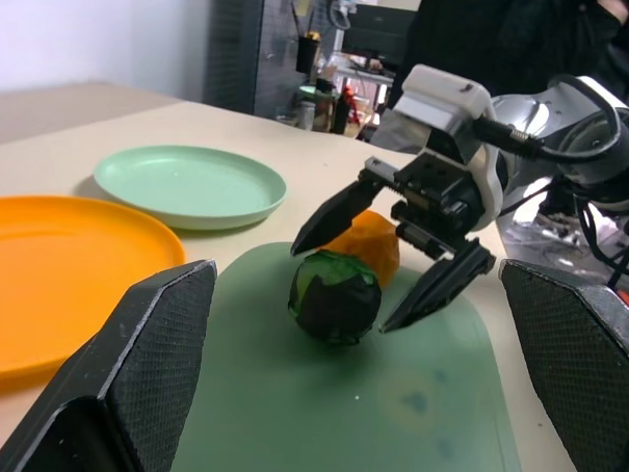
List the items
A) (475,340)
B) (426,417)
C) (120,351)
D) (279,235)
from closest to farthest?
(120,351)
(426,417)
(475,340)
(279,235)

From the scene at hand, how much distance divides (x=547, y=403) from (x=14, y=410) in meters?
0.22

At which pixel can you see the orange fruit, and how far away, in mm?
(371, 243), 291 mm

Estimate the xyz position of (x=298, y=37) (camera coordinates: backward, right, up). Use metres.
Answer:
(-1.349, -0.051, 0.652)

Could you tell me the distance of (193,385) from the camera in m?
0.08

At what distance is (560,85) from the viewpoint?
0.29m

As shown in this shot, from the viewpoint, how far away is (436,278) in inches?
9.47

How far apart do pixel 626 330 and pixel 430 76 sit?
0.610 feet

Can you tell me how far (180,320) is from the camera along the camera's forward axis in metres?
0.08

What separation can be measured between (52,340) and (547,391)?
0.803 feet

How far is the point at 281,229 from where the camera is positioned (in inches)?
16.10

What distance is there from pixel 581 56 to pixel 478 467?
1.00 metres

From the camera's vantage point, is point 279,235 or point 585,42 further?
point 585,42

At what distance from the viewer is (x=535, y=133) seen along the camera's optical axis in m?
0.27

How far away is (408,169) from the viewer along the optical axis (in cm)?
27.4

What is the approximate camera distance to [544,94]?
0.966ft

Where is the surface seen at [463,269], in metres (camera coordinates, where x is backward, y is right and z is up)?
(-0.244, 0.089, -0.020)
